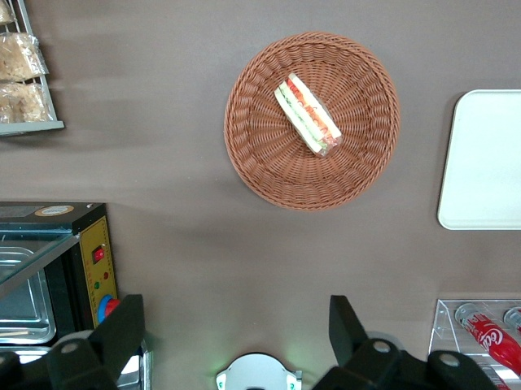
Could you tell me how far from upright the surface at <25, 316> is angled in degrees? 84 deg
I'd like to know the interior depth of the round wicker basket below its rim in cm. 5 cm
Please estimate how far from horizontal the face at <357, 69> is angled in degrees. 61 deg
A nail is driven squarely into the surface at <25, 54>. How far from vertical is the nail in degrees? 25 deg
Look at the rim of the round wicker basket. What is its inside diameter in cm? 27 cm
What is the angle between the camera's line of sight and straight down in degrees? 16 deg
